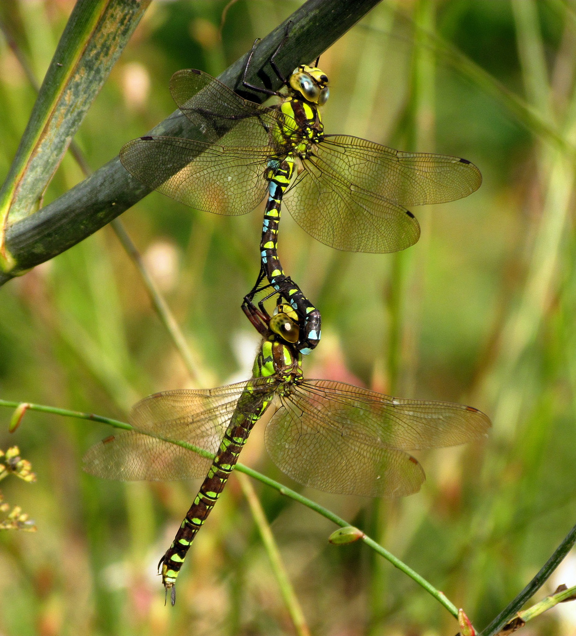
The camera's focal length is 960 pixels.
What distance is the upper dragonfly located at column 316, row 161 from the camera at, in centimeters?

22.5 cm

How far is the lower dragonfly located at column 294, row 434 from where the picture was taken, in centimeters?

22.1 cm

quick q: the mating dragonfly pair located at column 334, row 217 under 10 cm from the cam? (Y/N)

N

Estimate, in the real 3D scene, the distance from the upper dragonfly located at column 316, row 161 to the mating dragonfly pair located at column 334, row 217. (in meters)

0.015 m

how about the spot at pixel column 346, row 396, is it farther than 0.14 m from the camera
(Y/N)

Y

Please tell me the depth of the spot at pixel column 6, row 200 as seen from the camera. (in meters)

0.152 m

